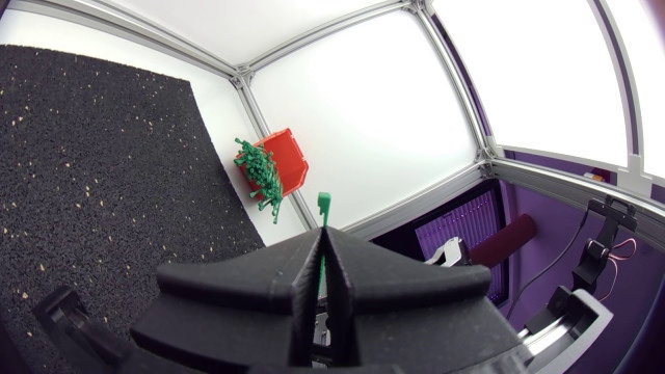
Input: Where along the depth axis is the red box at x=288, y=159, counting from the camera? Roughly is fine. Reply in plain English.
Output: Its depth is about 72 cm.
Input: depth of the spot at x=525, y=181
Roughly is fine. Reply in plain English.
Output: I'd say 56 cm.
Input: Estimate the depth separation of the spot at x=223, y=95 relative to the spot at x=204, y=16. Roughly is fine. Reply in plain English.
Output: by 24 cm
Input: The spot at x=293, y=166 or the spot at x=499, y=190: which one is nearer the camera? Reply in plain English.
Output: The nearer one is the spot at x=293, y=166.
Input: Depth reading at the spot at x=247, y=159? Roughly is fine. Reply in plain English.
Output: About 44 cm.
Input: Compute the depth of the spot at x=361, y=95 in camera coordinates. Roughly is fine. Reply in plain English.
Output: Estimated at 81 cm.
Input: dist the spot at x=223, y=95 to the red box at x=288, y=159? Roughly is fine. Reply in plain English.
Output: Roughly 29 cm in a straight line.
